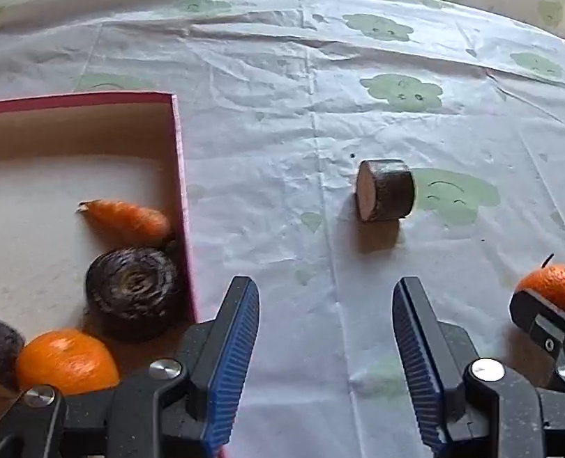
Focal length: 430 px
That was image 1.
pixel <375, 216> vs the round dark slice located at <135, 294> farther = pixel <375, 216>
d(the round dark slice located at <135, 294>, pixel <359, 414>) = 11 centimetres
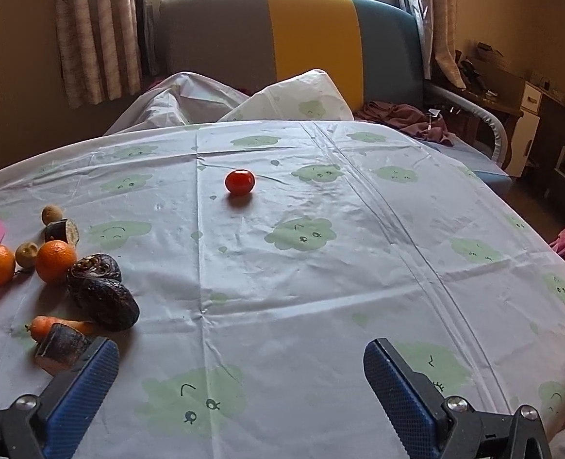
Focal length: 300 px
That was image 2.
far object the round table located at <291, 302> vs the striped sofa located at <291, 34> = the striped sofa
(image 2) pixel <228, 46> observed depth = 90 centimetres
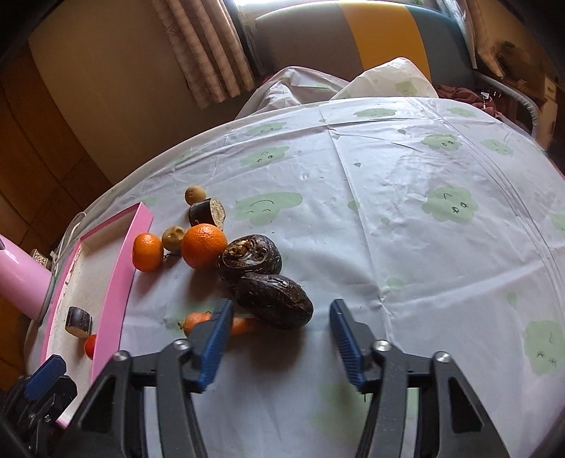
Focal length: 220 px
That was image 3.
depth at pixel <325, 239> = 16 centimetres
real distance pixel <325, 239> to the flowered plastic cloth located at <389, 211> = 6 centimetres
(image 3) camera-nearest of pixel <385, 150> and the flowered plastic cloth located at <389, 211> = the flowered plastic cloth located at <389, 211>
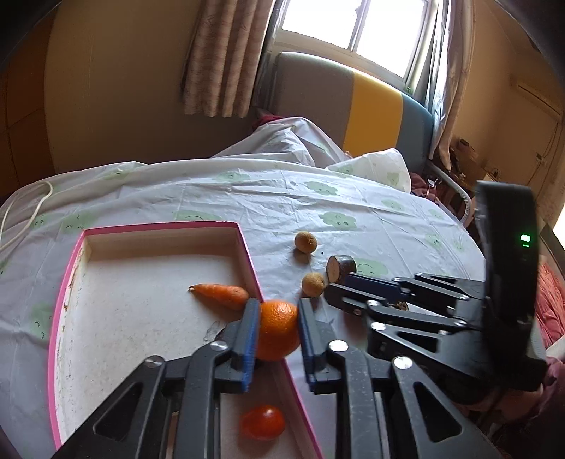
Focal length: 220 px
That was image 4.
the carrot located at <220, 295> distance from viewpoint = 18 centimetres
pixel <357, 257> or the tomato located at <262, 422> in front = the tomato located at <262, 422>
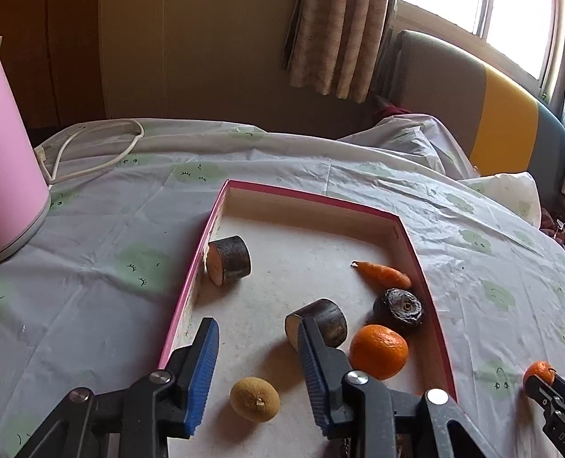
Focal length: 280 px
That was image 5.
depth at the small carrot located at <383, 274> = 23 centimetres
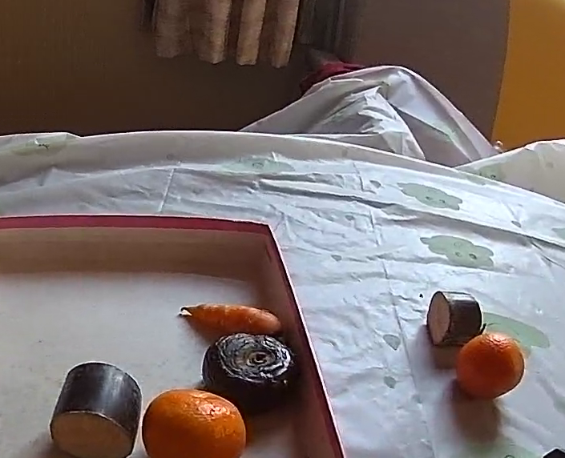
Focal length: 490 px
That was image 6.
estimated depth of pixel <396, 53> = 104 centimetres
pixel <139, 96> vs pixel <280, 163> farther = pixel <139, 96>
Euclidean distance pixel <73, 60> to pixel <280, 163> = 99 centimetres
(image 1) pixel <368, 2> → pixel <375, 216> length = 27 centimetres
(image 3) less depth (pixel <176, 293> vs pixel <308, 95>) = pixel <176, 293>
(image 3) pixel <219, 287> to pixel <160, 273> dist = 8 centimetres
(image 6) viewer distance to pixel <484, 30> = 103 centimetres
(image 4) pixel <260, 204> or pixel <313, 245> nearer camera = pixel <313, 245>
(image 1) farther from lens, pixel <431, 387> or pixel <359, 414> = pixel <359, 414>
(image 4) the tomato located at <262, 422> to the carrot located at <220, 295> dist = 11 centimetres
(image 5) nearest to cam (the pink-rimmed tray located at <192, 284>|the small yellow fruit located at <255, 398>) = the small yellow fruit
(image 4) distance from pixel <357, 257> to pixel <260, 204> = 16 centimetres
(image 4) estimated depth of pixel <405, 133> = 103 centimetres
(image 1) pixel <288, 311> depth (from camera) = 20 centimetres
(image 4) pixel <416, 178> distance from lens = 110 centimetres
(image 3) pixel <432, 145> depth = 20 centimetres
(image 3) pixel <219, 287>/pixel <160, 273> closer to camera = pixel <219, 287>
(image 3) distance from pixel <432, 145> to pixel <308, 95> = 53 centimetres
